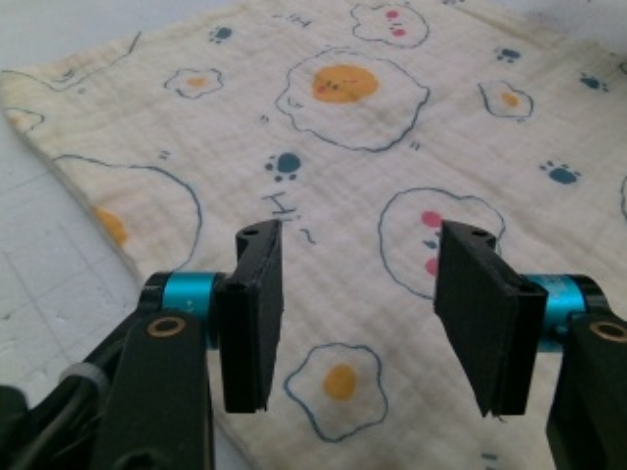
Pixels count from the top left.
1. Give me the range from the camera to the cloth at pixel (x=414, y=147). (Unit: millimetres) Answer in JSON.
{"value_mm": 193}
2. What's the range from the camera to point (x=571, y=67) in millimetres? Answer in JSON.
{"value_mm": 244}
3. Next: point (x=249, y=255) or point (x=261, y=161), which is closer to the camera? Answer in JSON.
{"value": "point (x=249, y=255)"}
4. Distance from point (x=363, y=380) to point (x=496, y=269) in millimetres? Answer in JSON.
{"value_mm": 63}
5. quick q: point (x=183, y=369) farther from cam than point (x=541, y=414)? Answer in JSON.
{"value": false}
